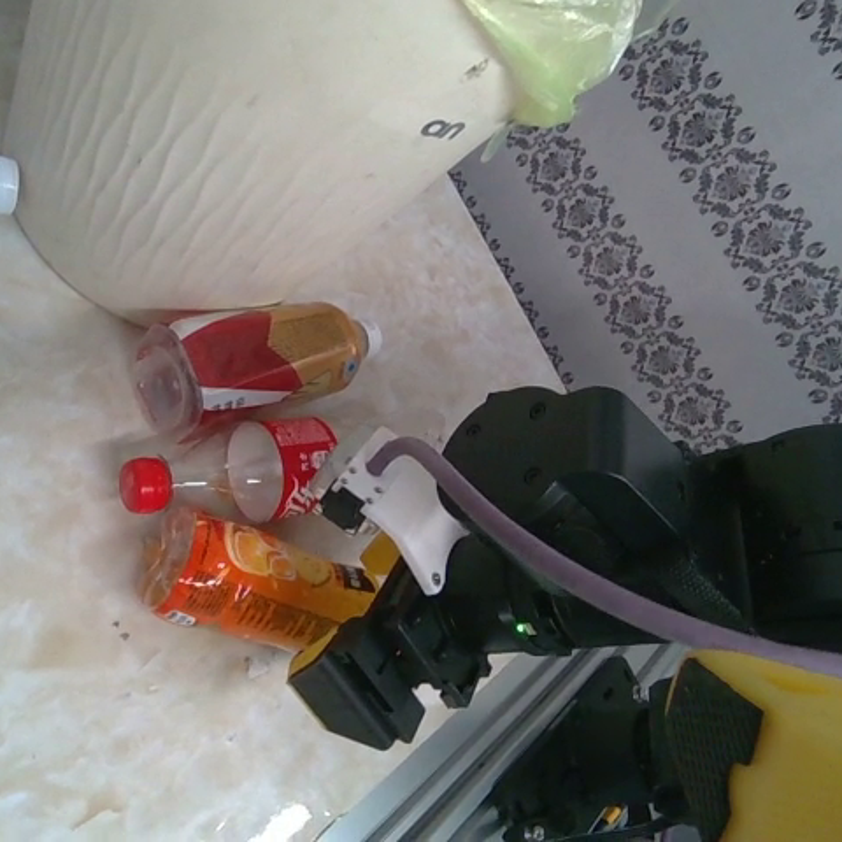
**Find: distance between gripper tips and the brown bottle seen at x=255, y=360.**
From the fingertips, the distance to the brown bottle seen at x=255, y=360 comes to 32.9 cm.

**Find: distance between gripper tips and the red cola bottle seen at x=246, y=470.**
From the fingertips, the distance to the red cola bottle seen at x=246, y=470 comes to 31.6 cm.

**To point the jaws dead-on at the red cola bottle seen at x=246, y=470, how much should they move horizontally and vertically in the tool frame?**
The sideways and vertical offset from the gripper's axis to the red cola bottle seen at x=246, y=470 is 4.7 cm left and 13.0 cm down.

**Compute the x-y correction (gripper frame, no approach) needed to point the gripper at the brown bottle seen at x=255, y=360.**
In the end effector's frame, pointing the fingers straight at the brown bottle seen at x=255, y=360 calls for a shift of 4.3 cm left and 7.3 cm down.

